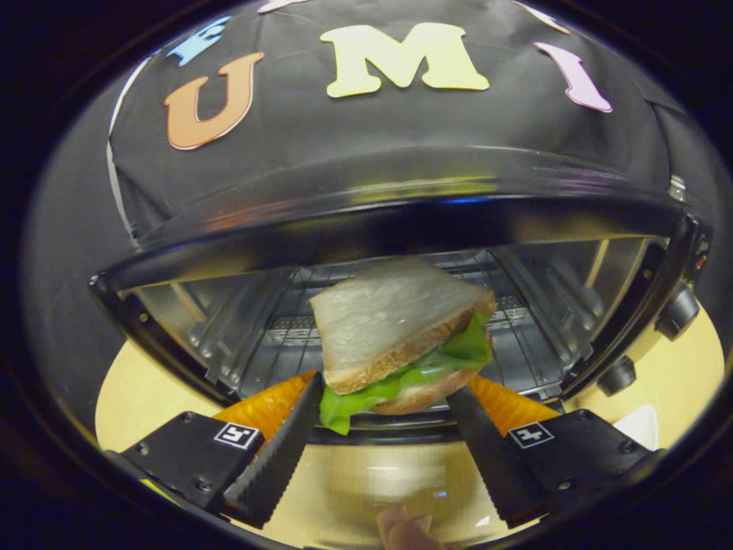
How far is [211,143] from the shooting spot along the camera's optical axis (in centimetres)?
38.0

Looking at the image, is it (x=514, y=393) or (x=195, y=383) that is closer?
(x=514, y=393)

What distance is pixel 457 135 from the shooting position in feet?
1.320

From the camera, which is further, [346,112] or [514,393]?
[346,112]

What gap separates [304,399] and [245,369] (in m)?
0.108

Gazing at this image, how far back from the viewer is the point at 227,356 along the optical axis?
6.84 inches

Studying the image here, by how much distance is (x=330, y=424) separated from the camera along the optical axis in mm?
110

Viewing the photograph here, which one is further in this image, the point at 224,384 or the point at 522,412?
the point at 224,384

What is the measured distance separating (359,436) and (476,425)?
5.41 inches

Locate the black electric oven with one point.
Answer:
[381,210]

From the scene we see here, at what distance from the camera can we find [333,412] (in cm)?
10.8

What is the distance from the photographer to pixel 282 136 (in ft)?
1.335

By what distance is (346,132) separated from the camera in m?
0.418

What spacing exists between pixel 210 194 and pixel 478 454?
603 mm

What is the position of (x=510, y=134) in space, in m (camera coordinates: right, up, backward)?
(0.301, 0.345, -0.373)

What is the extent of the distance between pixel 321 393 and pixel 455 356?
0.077 m

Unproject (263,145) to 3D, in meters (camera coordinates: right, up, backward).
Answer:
(-0.216, 0.304, -0.410)

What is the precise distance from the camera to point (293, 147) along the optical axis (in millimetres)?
423
